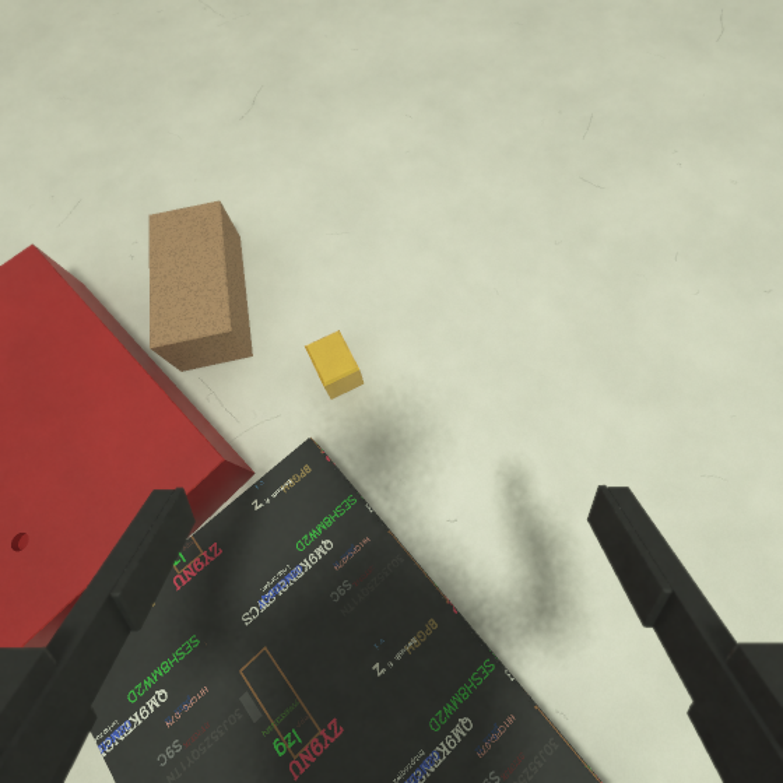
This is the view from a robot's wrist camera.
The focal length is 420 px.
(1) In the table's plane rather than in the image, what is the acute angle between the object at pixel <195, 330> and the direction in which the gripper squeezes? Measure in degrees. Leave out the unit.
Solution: 78
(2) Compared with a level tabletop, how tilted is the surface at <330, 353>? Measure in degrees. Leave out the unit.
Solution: 0
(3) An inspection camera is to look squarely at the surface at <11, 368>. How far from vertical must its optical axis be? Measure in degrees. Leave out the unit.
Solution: 0
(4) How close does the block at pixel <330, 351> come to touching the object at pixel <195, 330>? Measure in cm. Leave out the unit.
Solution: 3.6
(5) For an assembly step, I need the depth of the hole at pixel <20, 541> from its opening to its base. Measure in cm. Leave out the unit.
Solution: 0.3
